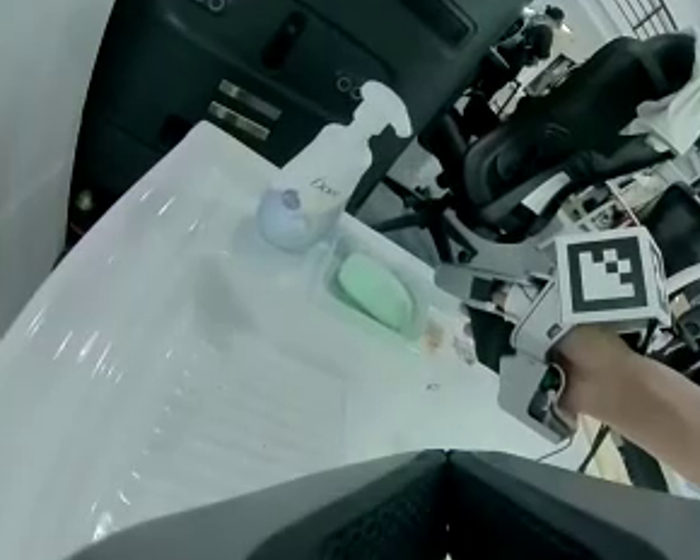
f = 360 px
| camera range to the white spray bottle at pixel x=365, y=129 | 10 in. |
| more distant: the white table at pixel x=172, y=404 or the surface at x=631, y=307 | The white table at pixel x=172, y=404. |
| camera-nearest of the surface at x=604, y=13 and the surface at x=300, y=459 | The surface at x=300, y=459. |
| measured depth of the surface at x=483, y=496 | 3 in. |
